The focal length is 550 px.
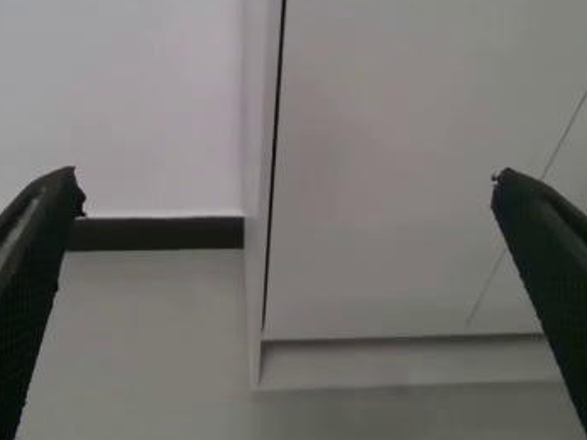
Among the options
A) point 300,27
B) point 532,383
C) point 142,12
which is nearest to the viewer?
point 300,27

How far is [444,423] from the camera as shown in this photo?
0.68 metres

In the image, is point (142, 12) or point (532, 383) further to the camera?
point (532, 383)

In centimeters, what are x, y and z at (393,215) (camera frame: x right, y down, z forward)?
(8.2, -0.4, 47.2)

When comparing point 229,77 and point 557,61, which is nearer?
point 557,61

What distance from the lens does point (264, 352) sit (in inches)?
27.18

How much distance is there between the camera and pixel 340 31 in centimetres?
34.7

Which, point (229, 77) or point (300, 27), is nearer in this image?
point (300, 27)

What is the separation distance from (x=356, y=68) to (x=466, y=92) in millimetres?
84

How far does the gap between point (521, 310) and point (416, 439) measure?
0.20m

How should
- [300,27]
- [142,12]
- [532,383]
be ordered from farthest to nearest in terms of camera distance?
1. [532,383]
2. [142,12]
3. [300,27]

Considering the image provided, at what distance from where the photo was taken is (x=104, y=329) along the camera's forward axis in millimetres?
700

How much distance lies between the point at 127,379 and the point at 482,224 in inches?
17.56

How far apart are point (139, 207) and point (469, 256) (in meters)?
0.43

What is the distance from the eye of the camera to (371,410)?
67.7 cm

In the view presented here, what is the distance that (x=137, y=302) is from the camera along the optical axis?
0.73 metres

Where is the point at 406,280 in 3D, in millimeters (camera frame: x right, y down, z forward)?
(106, 57, 539)

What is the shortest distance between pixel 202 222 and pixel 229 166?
0.10 metres

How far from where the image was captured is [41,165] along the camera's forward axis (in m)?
0.67

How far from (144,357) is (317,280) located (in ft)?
0.95

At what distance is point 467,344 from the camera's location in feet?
2.41

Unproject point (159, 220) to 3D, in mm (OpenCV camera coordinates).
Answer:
(-187, 1, 751)

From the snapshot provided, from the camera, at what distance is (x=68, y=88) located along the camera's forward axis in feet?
1.99
